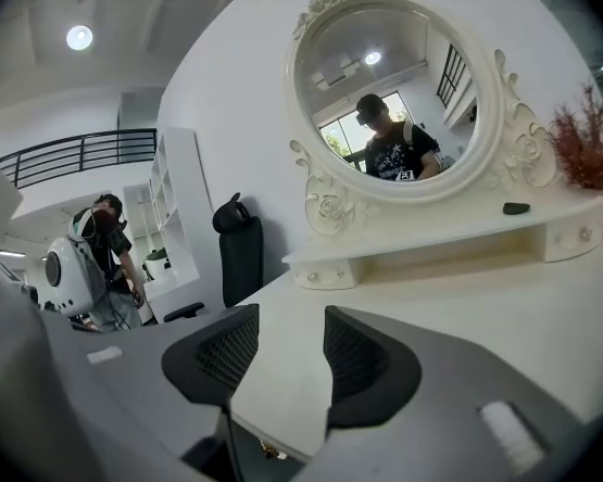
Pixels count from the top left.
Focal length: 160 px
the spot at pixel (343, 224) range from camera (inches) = 17
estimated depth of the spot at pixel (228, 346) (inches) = 3
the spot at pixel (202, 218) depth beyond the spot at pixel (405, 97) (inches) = 30
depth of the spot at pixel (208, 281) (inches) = 40
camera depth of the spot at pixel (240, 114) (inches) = 25
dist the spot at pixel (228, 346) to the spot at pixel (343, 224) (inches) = 16
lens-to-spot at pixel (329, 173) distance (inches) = 16
